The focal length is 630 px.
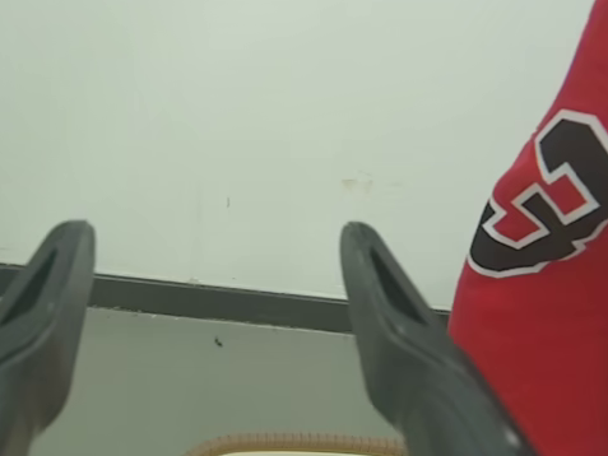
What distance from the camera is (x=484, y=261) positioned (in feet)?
0.713

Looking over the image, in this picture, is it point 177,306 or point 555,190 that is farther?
point 177,306

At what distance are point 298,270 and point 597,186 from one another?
20.64 inches

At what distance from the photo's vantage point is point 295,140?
1.961 feet

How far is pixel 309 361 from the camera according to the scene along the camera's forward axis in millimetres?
702

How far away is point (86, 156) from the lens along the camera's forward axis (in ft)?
1.907

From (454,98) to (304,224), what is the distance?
0.630 feet

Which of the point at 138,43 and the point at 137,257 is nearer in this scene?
the point at 138,43

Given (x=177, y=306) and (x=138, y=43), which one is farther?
(x=177, y=306)

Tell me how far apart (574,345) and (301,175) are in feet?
1.400

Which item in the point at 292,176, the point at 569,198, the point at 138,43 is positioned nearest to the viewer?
the point at 569,198

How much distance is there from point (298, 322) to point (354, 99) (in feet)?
0.917

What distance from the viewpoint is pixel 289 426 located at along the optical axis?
0.628m

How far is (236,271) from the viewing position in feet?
2.254

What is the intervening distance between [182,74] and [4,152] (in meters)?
0.197

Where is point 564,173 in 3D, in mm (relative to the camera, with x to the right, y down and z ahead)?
(73, -15, 185)

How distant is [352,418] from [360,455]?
0.203 metres

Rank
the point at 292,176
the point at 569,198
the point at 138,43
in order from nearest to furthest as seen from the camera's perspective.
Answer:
the point at 569,198 < the point at 138,43 < the point at 292,176

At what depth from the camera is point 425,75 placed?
57.3 centimetres

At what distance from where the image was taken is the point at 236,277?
2.268ft

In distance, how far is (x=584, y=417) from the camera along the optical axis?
222 millimetres

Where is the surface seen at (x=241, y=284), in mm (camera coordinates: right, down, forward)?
(-70, 64, 696)

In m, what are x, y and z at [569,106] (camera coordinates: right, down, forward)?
(0.072, -0.033, 0.178)
